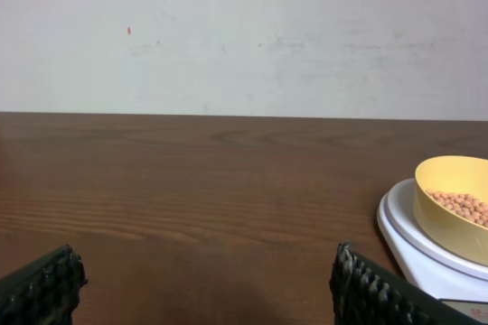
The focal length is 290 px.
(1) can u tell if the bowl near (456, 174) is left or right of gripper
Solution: right
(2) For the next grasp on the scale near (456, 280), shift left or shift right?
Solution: right
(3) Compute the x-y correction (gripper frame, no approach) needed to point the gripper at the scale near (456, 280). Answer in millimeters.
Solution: right: 210; down: 126
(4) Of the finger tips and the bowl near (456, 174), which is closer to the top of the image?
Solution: the bowl near (456, 174)
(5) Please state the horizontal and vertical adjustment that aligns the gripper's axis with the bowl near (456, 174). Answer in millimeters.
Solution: right: 259; down: 73
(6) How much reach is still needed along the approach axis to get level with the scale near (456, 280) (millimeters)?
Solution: 107
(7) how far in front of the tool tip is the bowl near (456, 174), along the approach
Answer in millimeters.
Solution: 198
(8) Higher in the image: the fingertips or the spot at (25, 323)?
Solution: the fingertips
